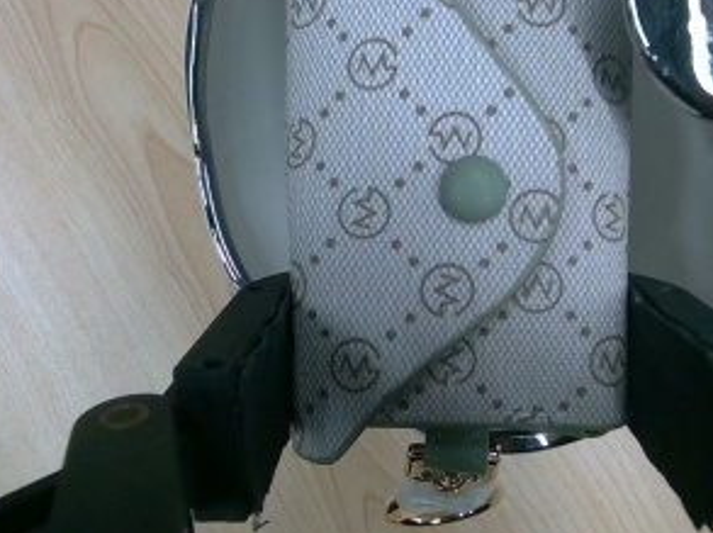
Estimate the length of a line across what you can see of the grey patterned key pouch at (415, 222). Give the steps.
True size ≈ 5.3 cm
Opposite edges: (293, 222), (624, 222)
Size in pixels = 624 − 293 = 331 px
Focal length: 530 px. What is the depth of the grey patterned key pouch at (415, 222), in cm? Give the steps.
Distance = focal length × true size / size in pixels = 530 × 5.3 / 331 = 8.5 cm
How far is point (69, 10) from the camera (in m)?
0.18
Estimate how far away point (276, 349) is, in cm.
8.1
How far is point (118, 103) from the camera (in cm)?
18.4
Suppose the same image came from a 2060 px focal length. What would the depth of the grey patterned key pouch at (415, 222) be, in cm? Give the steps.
Distance = focal length × true size / size in pixels = 2060 × 5.3 / 331 = 33.0 cm
